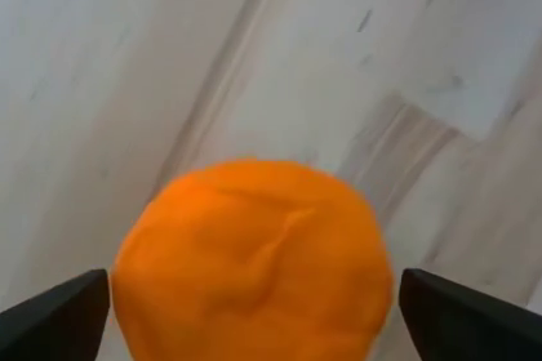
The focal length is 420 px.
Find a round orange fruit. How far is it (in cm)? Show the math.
Position in the image: (252, 292)
Edges: (121, 329), (386, 252)
Size in the image = √((386 − 121)² + (329 − 252)²) = 276 px
True size ≈ 6.8 cm
Depth = focal length × true size ÷ size in the image = 420 × 6.8 ÷ 276 = 10.3 cm
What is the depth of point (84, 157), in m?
0.149
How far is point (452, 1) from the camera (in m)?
0.149
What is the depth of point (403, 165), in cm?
15.1
